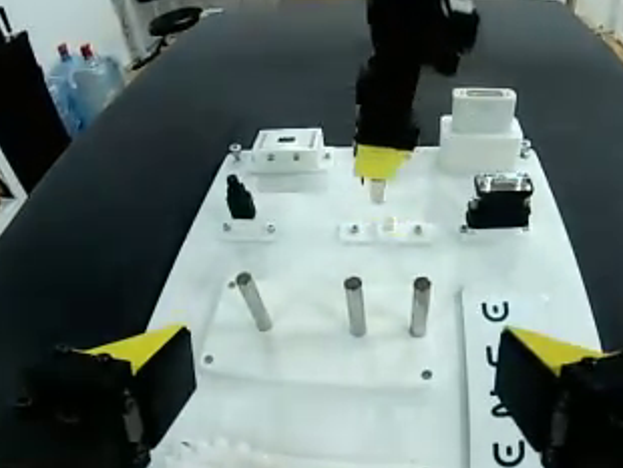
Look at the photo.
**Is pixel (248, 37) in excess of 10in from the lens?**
Yes.

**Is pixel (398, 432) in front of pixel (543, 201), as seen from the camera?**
Yes.

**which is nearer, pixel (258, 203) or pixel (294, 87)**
pixel (258, 203)

